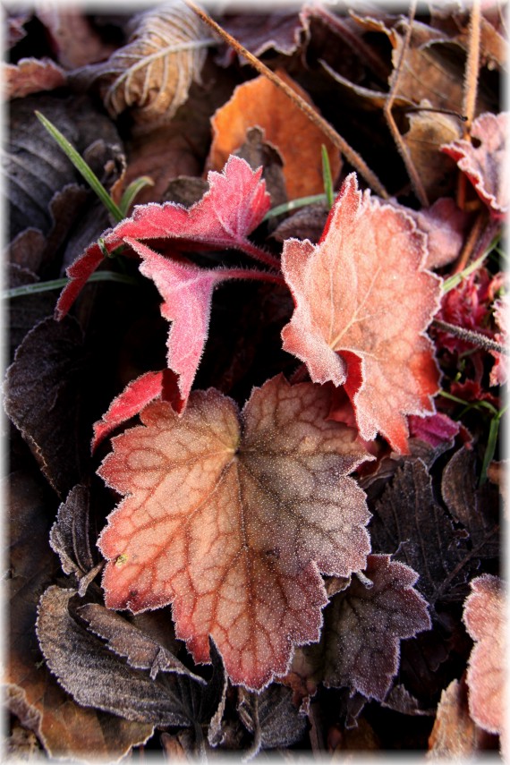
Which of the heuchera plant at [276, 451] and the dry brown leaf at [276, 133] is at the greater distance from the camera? dry brown leaf
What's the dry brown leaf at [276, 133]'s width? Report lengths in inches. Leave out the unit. 1.6
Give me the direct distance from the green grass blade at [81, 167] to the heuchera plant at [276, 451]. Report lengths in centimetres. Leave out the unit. 9.4
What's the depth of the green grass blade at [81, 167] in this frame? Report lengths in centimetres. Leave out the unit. 28.2
